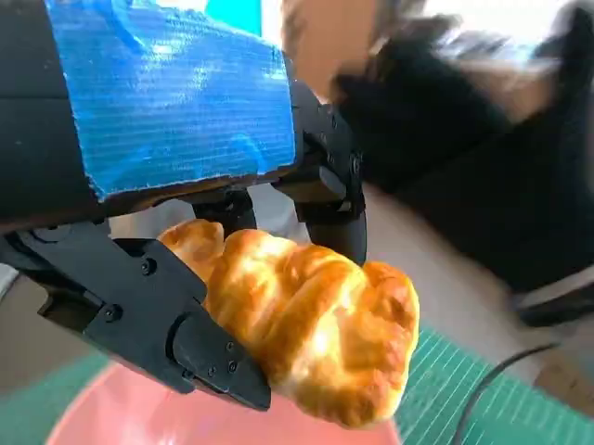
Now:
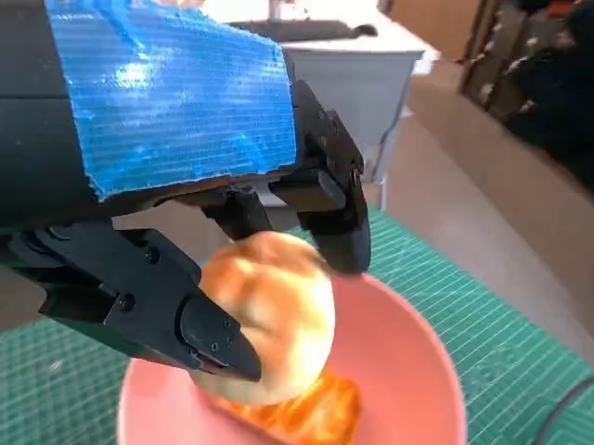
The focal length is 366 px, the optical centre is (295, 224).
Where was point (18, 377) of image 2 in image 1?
out of view
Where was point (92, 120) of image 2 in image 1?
on the gripper
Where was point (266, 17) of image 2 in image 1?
hidden
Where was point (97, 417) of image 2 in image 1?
out of view
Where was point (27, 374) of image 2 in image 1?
out of view
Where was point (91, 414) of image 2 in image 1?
out of view
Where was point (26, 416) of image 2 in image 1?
out of view
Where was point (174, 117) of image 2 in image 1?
on the gripper
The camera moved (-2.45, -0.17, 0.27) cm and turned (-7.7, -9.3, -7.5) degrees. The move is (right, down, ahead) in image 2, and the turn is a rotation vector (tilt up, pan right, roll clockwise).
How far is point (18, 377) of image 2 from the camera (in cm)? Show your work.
Same point in image 1: out of view, so can't triangulate
Depth by eye ≈ 30.1 cm
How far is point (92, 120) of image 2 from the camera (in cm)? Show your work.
Same point in image 1: it moves with the camera, so can't triangulate
Depth by eye ≈ 5.5 cm
